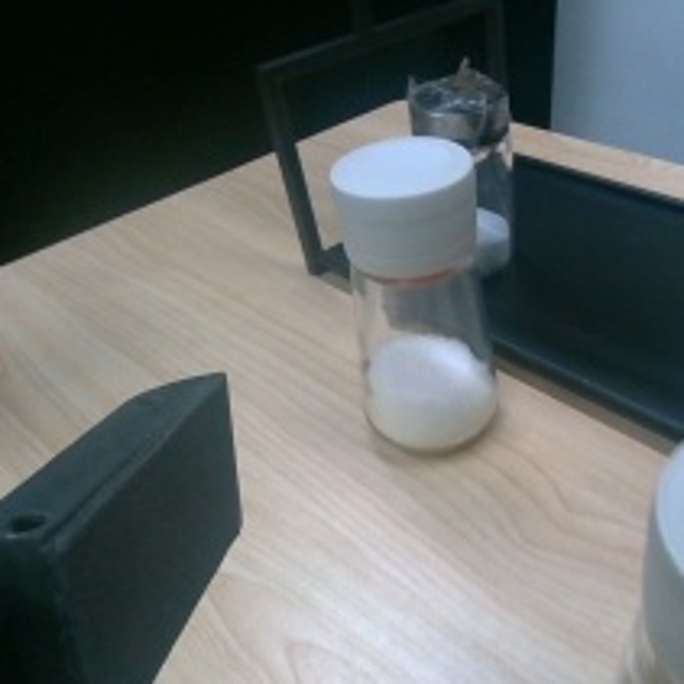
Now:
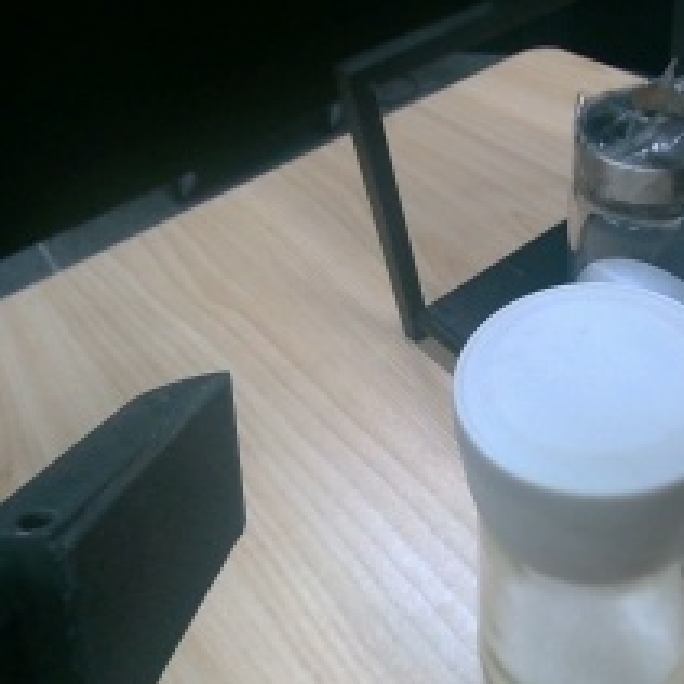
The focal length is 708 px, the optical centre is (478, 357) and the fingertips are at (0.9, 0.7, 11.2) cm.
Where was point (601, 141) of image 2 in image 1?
[425, 104]
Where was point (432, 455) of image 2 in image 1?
[333, 335]
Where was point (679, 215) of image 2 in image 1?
[475, 145]
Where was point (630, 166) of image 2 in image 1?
[442, 115]
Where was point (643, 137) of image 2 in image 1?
[451, 101]
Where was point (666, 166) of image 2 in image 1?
[463, 113]
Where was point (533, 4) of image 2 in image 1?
[384, 36]
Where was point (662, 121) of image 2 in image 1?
[463, 93]
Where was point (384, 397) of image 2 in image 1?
[295, 308]
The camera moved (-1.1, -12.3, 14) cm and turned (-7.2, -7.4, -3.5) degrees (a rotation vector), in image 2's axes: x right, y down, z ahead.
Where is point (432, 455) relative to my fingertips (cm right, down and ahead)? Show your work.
Same point in image 1: (333, 335)
Lens distortion: small
With the camera's turn undone = (333, 335) rotated by (7.2, 7.4, 3.5) degrees = (429, 240)
Disparity in y = 240 - 455 = -215 px
Pixels from centre = 240 - 357 = -117 px
Depth = (focal length * move down - pixels from centre * move ahead) / disparity = (708 * (-12.3) - (-117) * 14) / (-215) = (-8708.4 - (-1638)) / (-215) = -7070.4 / (-215) = 32.9 cm
Right of the camera = (x - centre x) * depth / focal length = (432 - 478) * 32.9 / 708 = -2.1 cm
Down from the camera = (y - centre y) * depth / focal length = (455 - 357) * 32.9 / 708 = 4.6 cm
From the fingertips = (right, down, depth) - fingertips = (-2.1, 4.6, 32.9) - (0.9, 0.7, 11.2) = (-3.0, 3.9, 21.7) cm
Would closing now pinch that exact spot? no
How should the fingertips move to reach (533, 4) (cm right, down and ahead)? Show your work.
Same point in image 1: (384, 36)
Lens distortion: small
With the camera's turn undone = (384, 36) rotated by (7.2, 7.4, 3.5) degrees = (497, -78)
Disparity in y = -78 - 4 = -82 px
Pixels from centre = -78 - 357 = -435 px
Depth = (focal length * move down - pixels from centre * move ahead) / disparity = (708 * (-12.3) - (-435) * 14) / (-82) = (-8708.4 - (-6090)) / (-82) = -2618.4 / (-82) = 31.9 cm
Right of the camera = (x - centre x) * depth / focal length = (533 - 478) * 31.9 / 708 = 2.5 cm
Down from the camera = (y - centre y) * depth / focal length = (4 - 357) * 31.9 / 708 = -15.9 cm
From the fingertips = (right, down, depth) - fingertips = (2.5, -15.9, 31.9) - (0.9, 0.7, 11.2) = (1.6, -16.6, 20.7) cm
Would closing now pinch that exact spot? no
